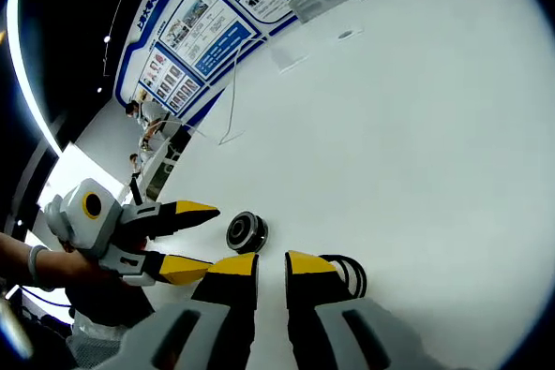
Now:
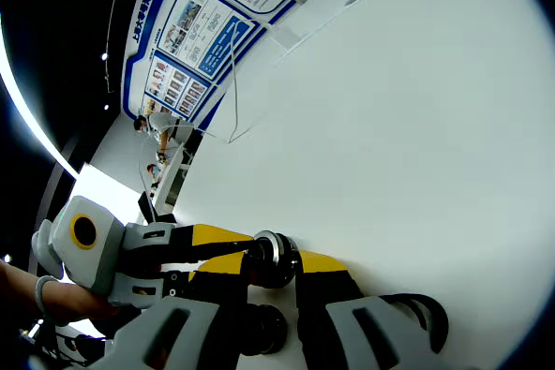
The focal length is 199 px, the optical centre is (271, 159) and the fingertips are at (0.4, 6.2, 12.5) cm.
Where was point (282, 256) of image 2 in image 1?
[255, 234]
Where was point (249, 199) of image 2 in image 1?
[234, 192]
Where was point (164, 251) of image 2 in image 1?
[151, 223]
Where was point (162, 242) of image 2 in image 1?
[152, 214]
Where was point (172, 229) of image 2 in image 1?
[160, 205]
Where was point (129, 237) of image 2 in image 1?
[125, 214]
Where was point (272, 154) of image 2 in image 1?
[257, 158]
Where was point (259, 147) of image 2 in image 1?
[247, 151]
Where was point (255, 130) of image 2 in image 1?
[246, 135]
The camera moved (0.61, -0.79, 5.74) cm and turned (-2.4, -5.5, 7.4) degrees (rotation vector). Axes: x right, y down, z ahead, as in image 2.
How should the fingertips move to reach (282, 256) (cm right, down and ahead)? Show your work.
Same point in image 1: (255, 234)
Lens distortion: too large to triangulate
Depth ≈ 11.3 cm
Right of the camera ≈ 0.7 cm
Down from the camera ≈ 6.0 cm
From the fingertips = (right, down, depth) - fingertips = (0.7, 6.0, 11.3) - (0.4, 6.2, 12.5) = (0.3, -0.2, -1.2) cm
Between the fingers? yes
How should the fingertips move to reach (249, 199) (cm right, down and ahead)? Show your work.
Same point in image 1: (234, 192)
Lens distortion: too large to triangulate
Depth ≈ 21.9 cm
Right of the camera = (x - centre x) × depth / focal length = (249 - 271) × 21.9 / 199 = -2.4 cm
Down from the camera = (y - centre y) × depth / focal length = (199 - 159) × 21.9 / 199 = 4.4 cm
From the fingertips = (right, down, depth) - fingertips = (-2.4, 4.4, 21.9) - (0.4, 6.2, 12.5) = (-2.8, -1.8, 9.4) cm
Between the fingers? no
